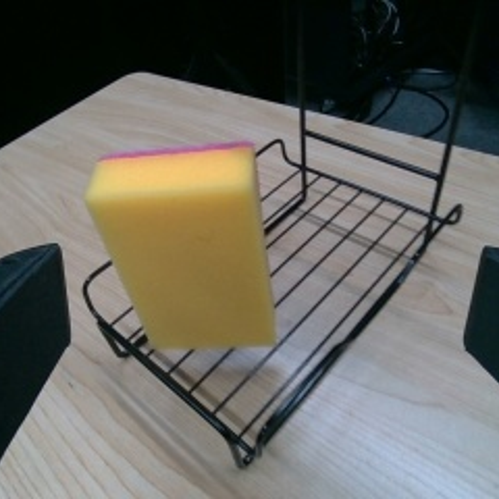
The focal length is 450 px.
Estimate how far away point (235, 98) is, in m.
0.528
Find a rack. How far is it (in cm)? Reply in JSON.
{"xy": [352, 235], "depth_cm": 34.1}
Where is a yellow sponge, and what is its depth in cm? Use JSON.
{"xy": [171, 198], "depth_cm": 17.6}
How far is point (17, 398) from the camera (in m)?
0.075
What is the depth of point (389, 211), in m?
0.354
